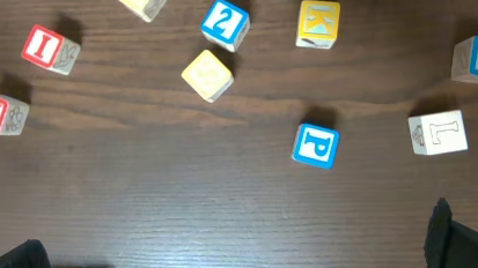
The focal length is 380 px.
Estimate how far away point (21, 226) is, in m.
0.344
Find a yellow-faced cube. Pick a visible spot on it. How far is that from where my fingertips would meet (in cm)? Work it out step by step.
Where the fingertips would meet: pixel (229, 264), depth ≈ 9.5 cm
Yellow-faced cube: pixel (208, 76), depth ≈ 30.2 cm
Ahead = object depth − fingertip depth = 30.2 − 9.5 = 20.7 cm
Right of the fingertips ≈ -1.7 cm
Down from the fingertips ≈ -7.5 cm
Distance = √(ahead² + right² + down²) = √(20.7² + (-1.7)² + (-7.5)²) = 22.1 cm
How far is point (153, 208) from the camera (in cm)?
33.3
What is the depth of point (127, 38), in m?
0.341
